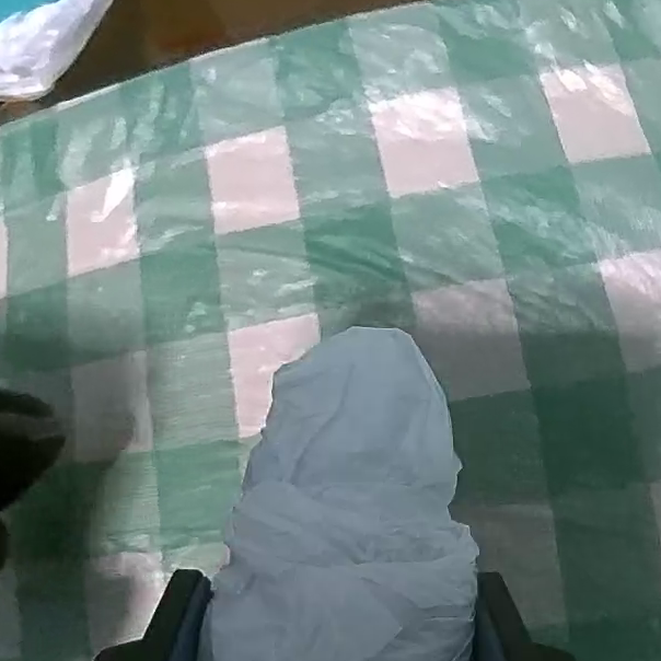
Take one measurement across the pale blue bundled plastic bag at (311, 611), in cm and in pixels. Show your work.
Physical size ≈ 4.3 cm
Opposite edges: (206, 613), (474, 609)
Apparent size = sqrt((474 - 206)^2 + (613 - 609)^2) = 268 px
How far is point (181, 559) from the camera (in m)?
0.204
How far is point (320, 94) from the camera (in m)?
0.213
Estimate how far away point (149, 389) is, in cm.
21.8
